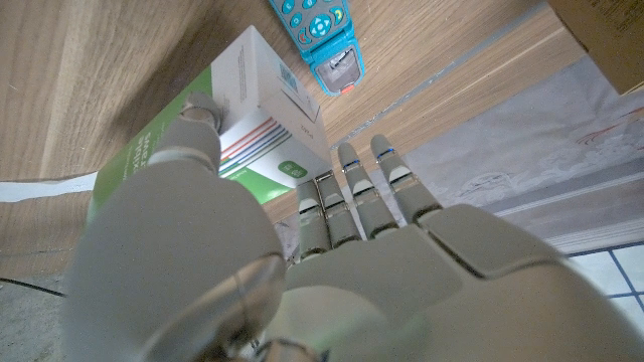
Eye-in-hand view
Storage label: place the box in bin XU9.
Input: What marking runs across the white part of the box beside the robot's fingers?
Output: It has a set of thin parallel stripes in different colours.
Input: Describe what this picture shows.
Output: A grey robot hand reaches toward a green and white box on a wood-grain surface, with a blue toy phone nearby and part of a brown cardboard box at the edge.
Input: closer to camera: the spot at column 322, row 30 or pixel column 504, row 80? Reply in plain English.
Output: The spot at column 322, row 30, it seems.
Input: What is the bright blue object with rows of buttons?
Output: It looks like a toy flip phone.
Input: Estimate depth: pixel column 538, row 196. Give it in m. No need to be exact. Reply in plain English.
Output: 0.44 m or so.
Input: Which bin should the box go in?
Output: Bin XU9
